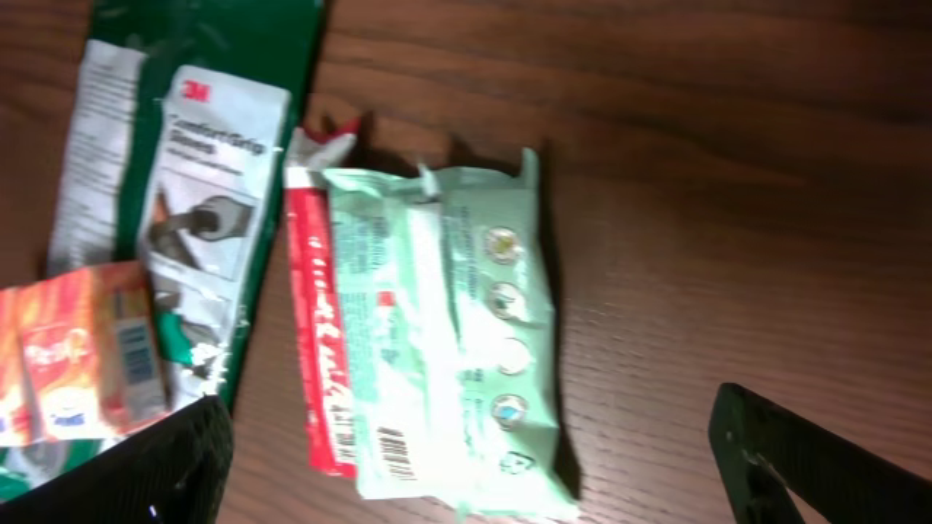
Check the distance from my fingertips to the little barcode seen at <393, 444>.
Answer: From the fingertips, the distance to the little barcode seen at <393, 444> comes to 8.5 centimetres.
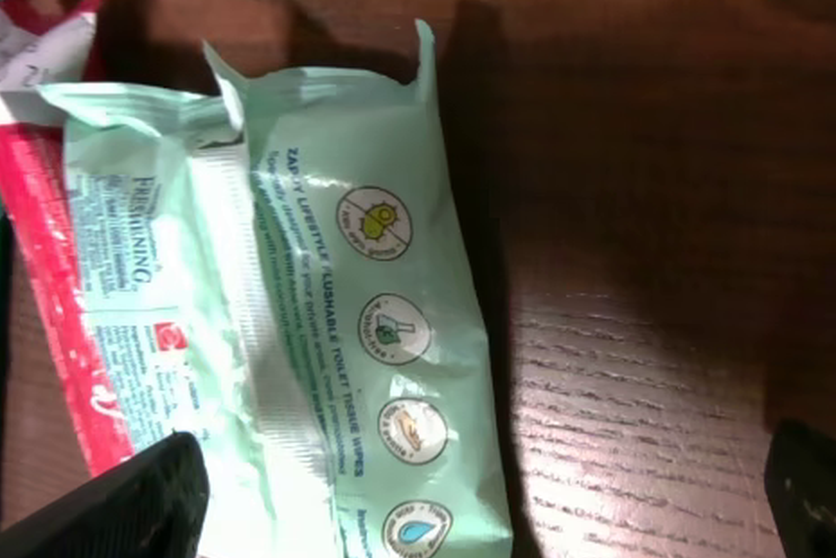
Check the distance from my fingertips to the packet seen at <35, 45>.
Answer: From the fingertips, the distance to the packet seen at <35, 45> comes to 11.5 centimetres.
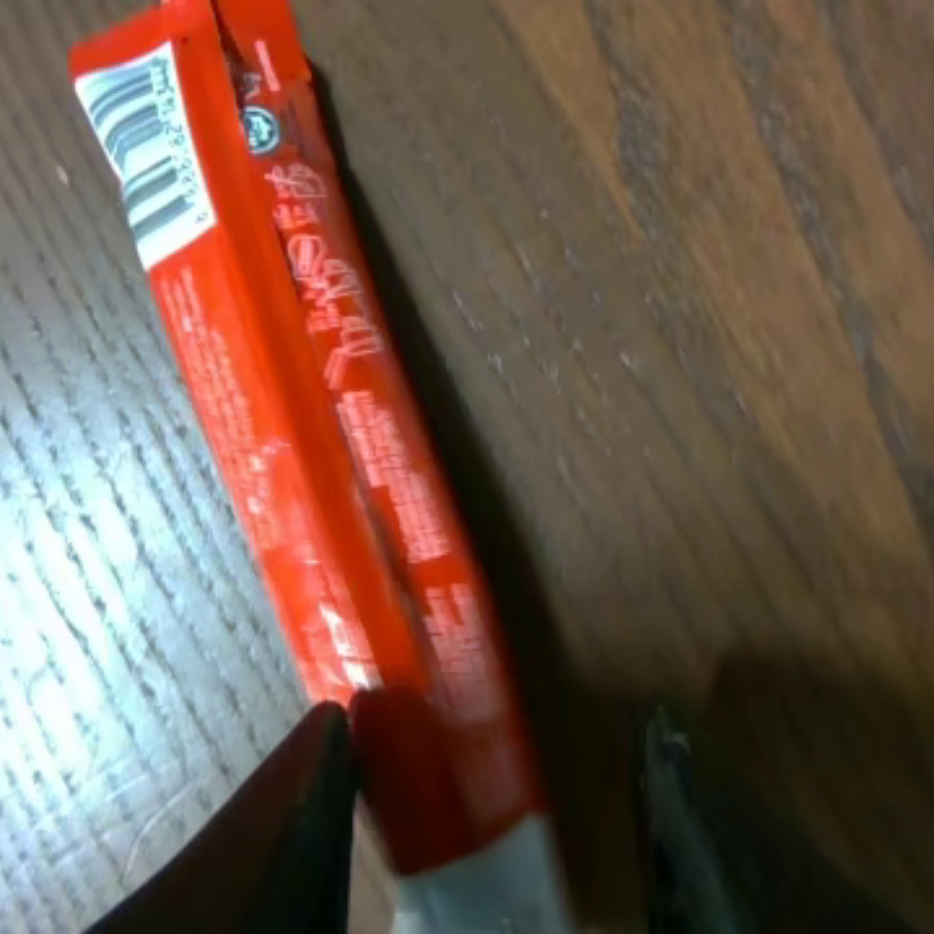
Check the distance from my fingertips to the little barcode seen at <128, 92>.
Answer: From the fingertips, the distance to the little barcode seen at <128, 92> comes to 10.0 centimetres.
